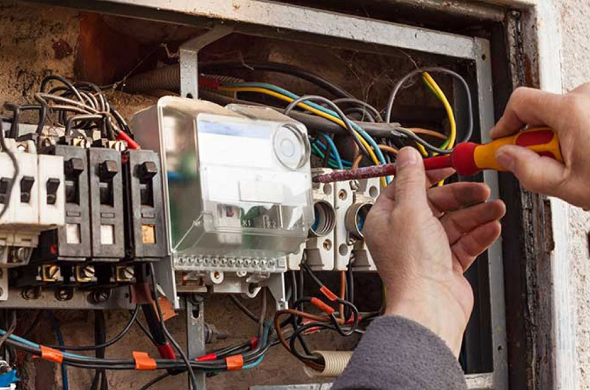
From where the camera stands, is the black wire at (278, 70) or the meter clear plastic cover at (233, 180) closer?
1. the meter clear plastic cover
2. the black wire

1. the meter clear plastic cover

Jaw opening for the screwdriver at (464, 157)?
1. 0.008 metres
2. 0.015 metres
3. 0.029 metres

3. 0.029 metres

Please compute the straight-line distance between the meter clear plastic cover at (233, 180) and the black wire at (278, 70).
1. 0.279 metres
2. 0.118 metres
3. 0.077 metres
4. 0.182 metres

1. 0.279 metres

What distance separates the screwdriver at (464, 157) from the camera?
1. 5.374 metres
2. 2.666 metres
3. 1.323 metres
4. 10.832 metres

3. 1.323 metres

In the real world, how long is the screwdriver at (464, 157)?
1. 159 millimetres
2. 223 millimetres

2. 223 millimetres

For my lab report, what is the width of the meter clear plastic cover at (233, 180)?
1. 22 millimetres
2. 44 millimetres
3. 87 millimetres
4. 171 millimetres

4. 171 millimetres

